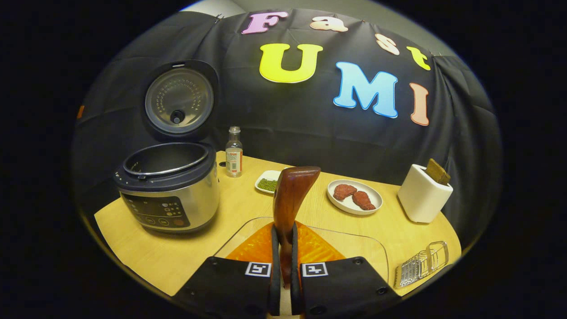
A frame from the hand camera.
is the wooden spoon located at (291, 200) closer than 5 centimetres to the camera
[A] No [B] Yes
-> [A] No
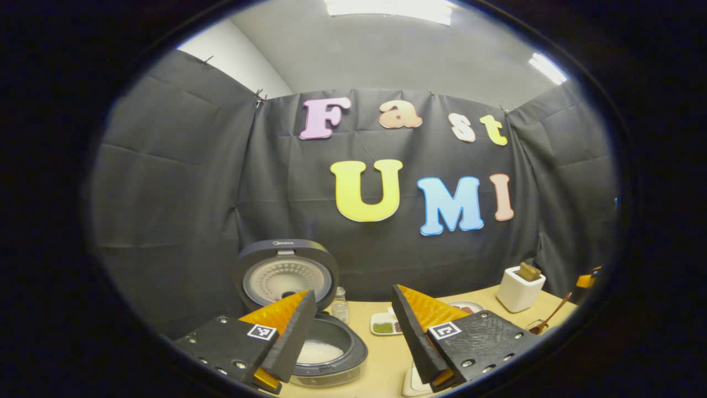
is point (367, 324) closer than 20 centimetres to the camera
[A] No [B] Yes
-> [A] No
